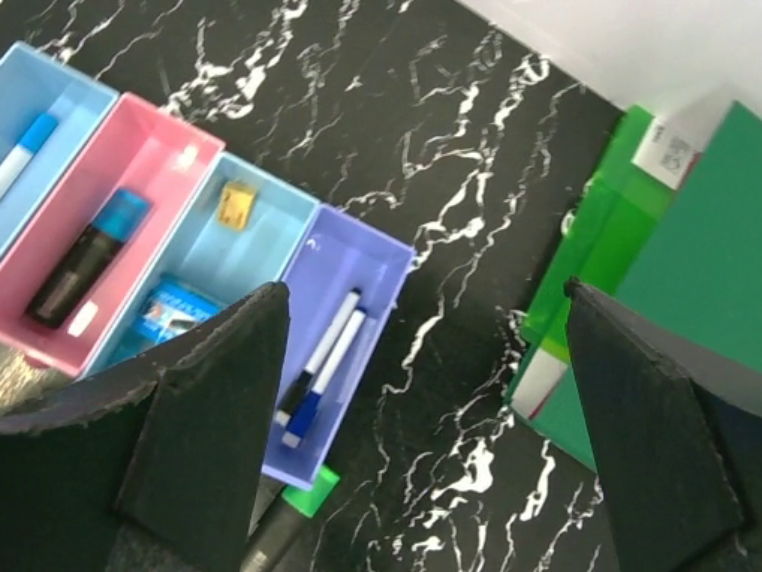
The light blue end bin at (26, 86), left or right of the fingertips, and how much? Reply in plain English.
0.274 m left, roughly.
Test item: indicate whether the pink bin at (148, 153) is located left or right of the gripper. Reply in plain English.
Left for the pink bin at (148, 153).
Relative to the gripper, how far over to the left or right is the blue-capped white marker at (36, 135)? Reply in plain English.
Roughly 0.282 m left.
